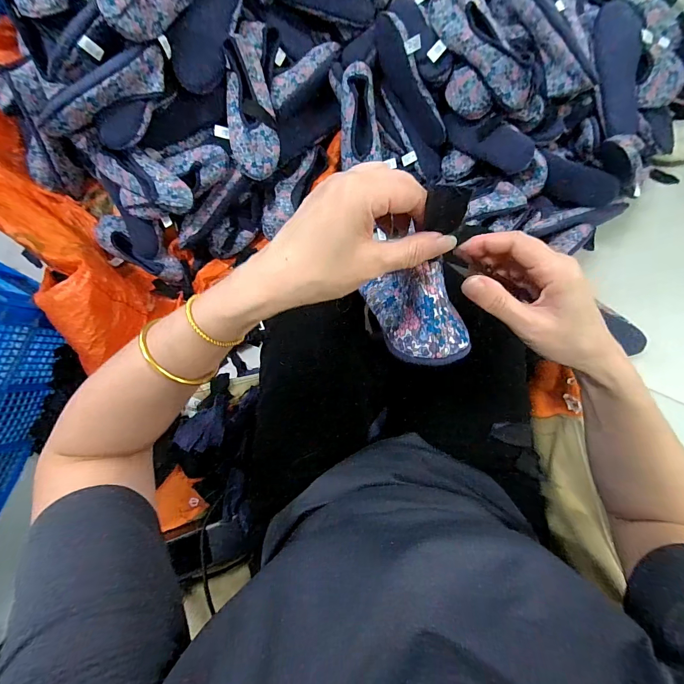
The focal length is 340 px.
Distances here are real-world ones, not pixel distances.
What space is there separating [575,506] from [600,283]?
800 mm

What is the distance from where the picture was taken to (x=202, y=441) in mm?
461

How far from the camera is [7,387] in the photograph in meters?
0.744

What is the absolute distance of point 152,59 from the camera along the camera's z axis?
0.611m

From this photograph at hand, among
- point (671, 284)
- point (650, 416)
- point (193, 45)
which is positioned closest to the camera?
point (650, 416)

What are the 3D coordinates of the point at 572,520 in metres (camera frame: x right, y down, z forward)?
(0.279, 0.216, 0.412)

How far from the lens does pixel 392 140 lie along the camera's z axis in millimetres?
811

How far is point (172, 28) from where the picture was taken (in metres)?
0.636

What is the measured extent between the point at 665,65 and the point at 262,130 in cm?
86.7

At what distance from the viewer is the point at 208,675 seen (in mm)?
179

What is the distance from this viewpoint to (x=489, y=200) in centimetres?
72.4

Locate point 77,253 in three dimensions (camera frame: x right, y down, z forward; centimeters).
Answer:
(-52.3, -17.5, 67.2)

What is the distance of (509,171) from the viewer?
2.335 feet

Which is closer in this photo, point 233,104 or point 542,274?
point 542,274

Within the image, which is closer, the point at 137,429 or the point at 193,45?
the point at 137,429

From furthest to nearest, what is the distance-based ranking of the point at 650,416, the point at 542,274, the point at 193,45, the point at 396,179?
1. the point at 193,45
2. the point at 650,416
3. the point at 542,274
4. the point at 396,179

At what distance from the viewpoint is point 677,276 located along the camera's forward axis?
2.901ft

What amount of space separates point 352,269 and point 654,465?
0.306 m

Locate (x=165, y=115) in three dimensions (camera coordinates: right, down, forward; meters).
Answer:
(-0.370, -0.476, 0.715)

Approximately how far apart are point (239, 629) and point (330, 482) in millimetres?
193

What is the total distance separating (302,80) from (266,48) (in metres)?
0.089

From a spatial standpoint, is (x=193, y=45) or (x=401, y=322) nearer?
(x=401, y=322)

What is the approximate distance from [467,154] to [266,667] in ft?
2.953
